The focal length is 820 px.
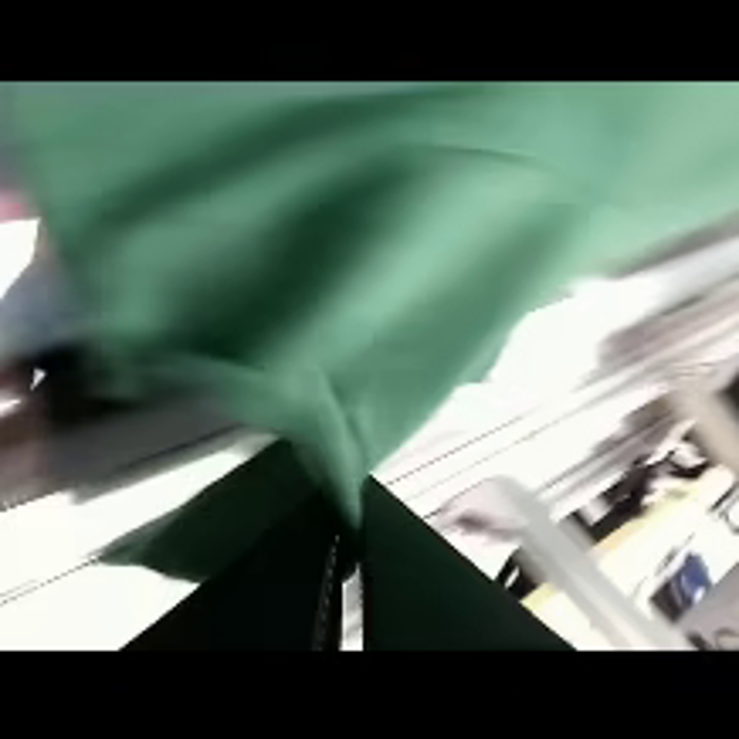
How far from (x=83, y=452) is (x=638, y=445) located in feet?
1.741

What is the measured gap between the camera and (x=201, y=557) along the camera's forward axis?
1.015 feet

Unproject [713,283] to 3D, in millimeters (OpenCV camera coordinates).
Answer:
(209, -53, 501)

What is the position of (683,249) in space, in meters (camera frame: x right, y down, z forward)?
(0.160, -0.062, 0.422)

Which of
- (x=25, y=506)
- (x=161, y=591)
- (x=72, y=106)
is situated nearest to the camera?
(x=72, y=106)

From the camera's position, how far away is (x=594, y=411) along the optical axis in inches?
20.25

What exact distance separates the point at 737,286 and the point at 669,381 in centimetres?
8.7

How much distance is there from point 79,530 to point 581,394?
12.55 inches

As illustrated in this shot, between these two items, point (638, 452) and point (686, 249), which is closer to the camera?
point (686, 249)

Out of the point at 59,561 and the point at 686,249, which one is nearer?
the point at 59,561

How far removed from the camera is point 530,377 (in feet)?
1.333

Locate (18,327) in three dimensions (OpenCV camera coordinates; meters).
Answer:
(-0.078, -0.009, 0.179)

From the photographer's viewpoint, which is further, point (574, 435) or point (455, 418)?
point (574, 435)

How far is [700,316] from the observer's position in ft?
1.743

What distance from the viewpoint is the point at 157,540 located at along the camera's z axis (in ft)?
0.915

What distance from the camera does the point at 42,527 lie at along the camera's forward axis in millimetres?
231

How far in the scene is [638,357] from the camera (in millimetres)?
504

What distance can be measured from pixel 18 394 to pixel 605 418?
16.71 inches

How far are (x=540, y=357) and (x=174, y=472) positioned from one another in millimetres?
203

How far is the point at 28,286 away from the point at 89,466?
0.227 feet

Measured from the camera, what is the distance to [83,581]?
265 millimetres

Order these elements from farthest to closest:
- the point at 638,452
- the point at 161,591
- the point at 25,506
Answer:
the point at 638,452 → the point at 161,591 → the point at 25,506

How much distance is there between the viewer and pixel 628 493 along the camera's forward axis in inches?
28.41
